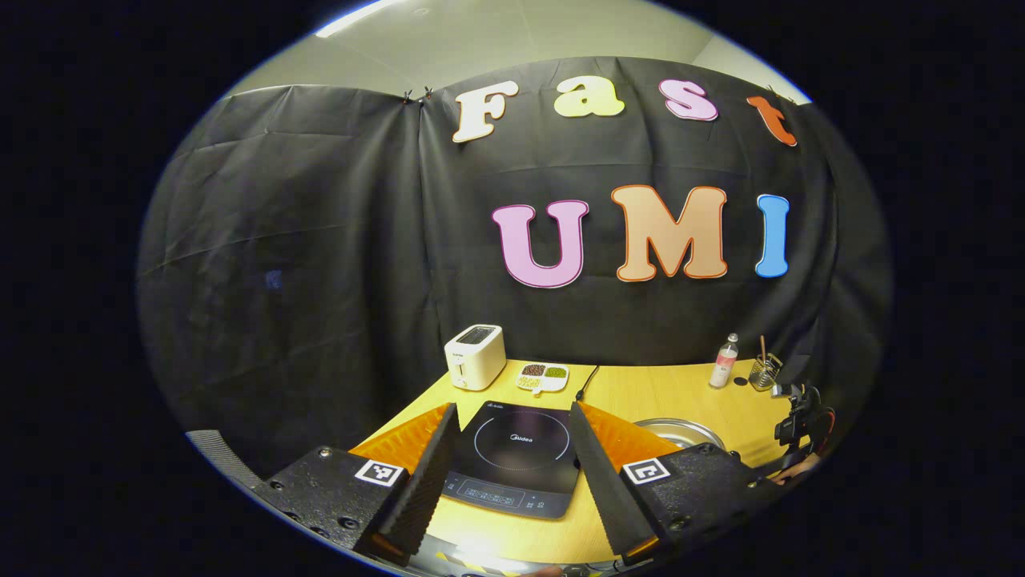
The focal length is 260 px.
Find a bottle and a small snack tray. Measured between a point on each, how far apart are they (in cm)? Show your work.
Bottle: at (727, 351), depth ≈ 49.9 cm
Small snack tray: at (542, 375), depth ≈ 75.0 cm
Gap across the image ≈ 50.4 cm
Depth gap = 75.0 - 49.9 = 25.1 cm
Straight-line distance = √(gap across the image² + depth gap²) = √(50.4² + 25.1²) = 56.3 cm
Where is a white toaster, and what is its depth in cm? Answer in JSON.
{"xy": [475, 351], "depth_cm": 66.1}
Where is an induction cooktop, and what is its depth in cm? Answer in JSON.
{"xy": [514, 474], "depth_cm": 34.9}
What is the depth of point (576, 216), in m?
0.679
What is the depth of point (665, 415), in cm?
48.4
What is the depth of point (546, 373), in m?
0.752
